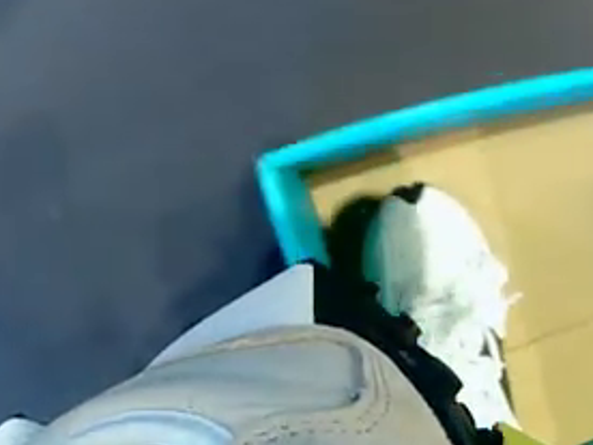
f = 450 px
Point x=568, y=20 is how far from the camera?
Point x=568, y=20 sits about 336 millimeters away.

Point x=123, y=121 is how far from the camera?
Point x=123, y=121 sits about 398 millimeters away.

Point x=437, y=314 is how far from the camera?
Point x=437, y=314 sits about 291 millimeters away.

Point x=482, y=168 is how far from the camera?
Point x=482, y=168 sits about 355 millimeters away.

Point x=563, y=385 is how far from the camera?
Point x=563, y=385 sits about 364 millimeters away.

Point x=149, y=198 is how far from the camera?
Point x=149, y=198 sits about 401 millimeters away.

